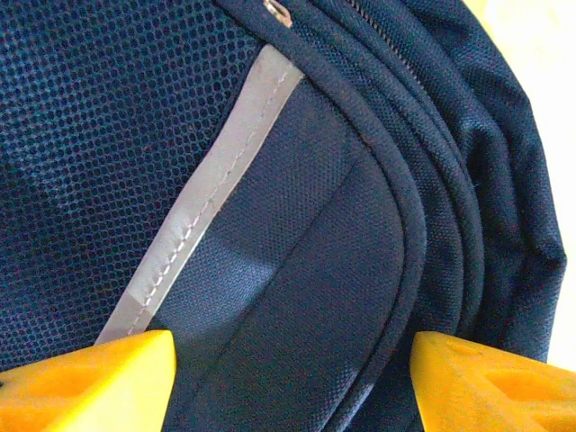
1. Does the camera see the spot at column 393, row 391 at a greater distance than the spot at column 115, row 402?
Yes.
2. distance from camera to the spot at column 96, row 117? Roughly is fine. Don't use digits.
Nine centimetres.
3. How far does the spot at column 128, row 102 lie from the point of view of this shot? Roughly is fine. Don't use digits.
Nine centimetres.
